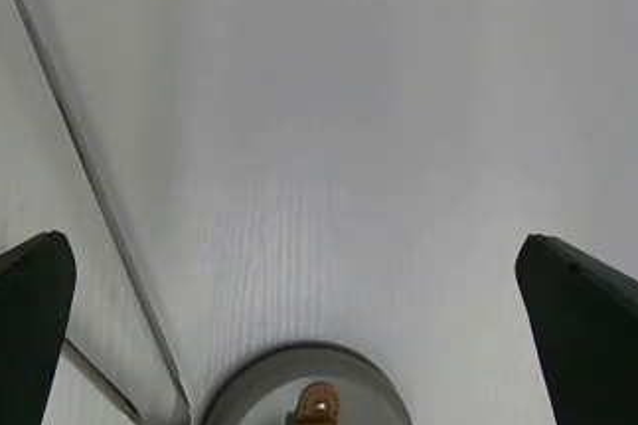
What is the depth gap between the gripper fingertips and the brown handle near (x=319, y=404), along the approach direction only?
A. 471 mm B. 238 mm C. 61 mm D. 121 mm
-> C
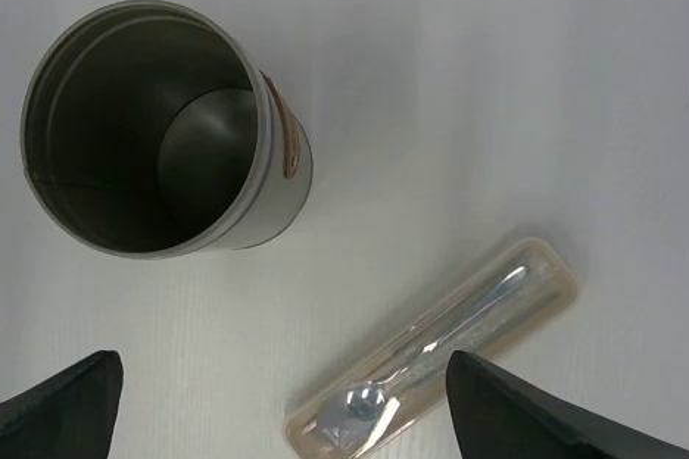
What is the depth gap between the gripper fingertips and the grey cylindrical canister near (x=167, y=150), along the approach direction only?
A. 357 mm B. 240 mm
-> B
